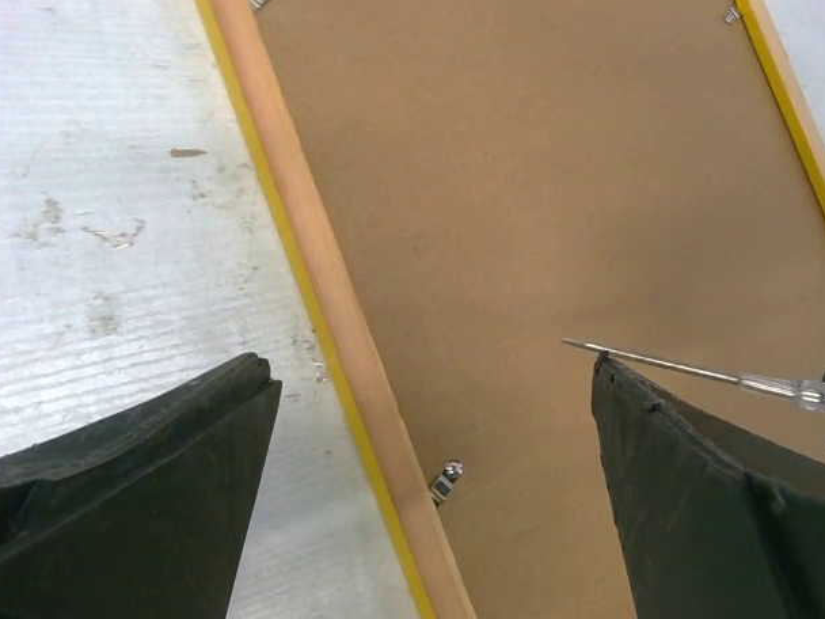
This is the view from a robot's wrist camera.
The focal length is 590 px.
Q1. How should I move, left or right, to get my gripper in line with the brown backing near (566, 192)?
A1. right

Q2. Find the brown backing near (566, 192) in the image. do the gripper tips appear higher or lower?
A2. lower

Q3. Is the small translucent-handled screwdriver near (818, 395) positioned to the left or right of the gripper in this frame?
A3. right

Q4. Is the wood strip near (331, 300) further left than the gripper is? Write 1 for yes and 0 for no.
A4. 1

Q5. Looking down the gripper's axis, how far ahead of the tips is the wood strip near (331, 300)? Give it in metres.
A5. approximately 0.061 m

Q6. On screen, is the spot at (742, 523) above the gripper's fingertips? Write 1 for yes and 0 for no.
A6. 0

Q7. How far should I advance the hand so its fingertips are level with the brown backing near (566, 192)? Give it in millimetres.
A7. approximately 142 mm

